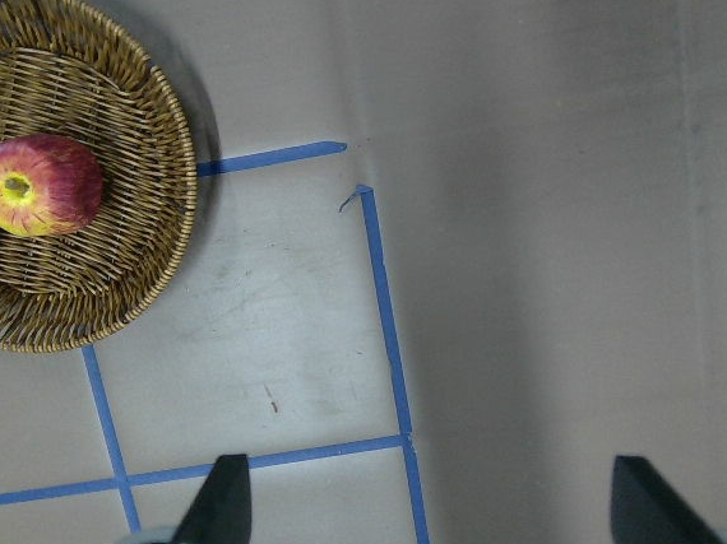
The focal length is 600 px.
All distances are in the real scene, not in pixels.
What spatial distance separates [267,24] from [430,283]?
0.219 meters

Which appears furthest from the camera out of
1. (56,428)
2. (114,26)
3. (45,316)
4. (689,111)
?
(56,428)

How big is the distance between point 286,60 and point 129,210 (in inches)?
6.31

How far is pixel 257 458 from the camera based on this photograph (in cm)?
49.2

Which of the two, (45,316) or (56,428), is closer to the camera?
(45,316)

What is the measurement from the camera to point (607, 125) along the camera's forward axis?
0.425m

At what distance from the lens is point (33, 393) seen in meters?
0.484

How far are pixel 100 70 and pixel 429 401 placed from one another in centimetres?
34.7

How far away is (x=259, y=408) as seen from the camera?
0.482 m

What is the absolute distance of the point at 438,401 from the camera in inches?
18.79

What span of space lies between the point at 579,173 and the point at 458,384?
0.610 ft

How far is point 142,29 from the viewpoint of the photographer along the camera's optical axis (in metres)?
0.421

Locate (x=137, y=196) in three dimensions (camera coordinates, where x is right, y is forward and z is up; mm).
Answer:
(-167, 445, 56)

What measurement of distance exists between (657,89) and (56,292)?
47.0 cm

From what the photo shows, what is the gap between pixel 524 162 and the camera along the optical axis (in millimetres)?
433

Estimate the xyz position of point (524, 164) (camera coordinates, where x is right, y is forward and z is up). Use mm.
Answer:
(118, 433, 78)

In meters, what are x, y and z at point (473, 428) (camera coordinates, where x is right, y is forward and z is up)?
(0.090, 0.482, -0.128)

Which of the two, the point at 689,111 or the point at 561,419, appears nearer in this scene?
the point at 689,111

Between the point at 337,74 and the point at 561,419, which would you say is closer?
the point at 337,74

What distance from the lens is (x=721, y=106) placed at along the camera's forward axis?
0.420 meters

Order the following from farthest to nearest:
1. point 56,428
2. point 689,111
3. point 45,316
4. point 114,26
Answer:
1. point 56,428
2. point 45,316
3. point 689,111
4. point 114,26

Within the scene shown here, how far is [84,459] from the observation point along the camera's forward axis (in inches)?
19.56

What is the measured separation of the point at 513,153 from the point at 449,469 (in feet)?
0.851
